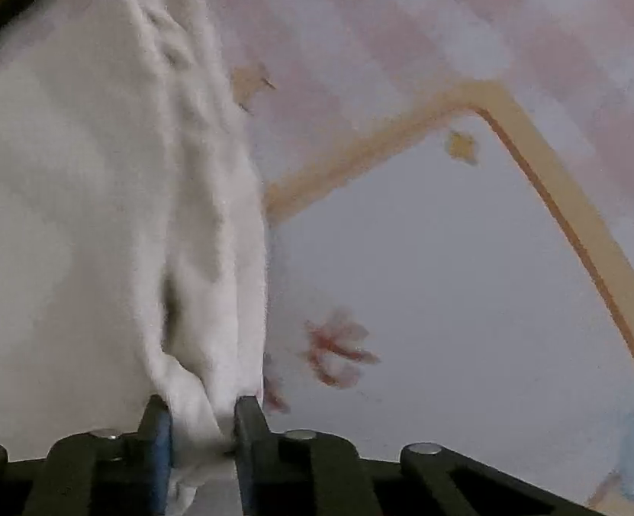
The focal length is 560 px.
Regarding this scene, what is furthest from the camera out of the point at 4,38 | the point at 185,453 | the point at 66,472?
the point at 4,38

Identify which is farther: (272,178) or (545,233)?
(272,178)

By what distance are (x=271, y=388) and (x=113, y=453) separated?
114mm

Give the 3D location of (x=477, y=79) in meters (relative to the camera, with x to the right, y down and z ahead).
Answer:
(0.066, -0.070, 0.215)

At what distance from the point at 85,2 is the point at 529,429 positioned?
39.8cm

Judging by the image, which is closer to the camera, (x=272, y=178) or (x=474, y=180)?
(x=474, y=180)

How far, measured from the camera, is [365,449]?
0.584 feet

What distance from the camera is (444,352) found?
181 millimetres

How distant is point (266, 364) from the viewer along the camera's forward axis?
203 mm

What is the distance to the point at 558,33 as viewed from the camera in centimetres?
20.9

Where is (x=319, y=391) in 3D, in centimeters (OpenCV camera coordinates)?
(0.2, 4.5, 19.3)

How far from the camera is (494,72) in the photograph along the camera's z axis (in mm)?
214

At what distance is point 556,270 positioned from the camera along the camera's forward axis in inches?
6.95

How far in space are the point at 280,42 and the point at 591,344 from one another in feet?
0.644

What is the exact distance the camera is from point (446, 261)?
0.634ft

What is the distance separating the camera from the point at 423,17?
0.238 meters

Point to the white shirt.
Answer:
(34, 193)

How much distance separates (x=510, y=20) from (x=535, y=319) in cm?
12.8
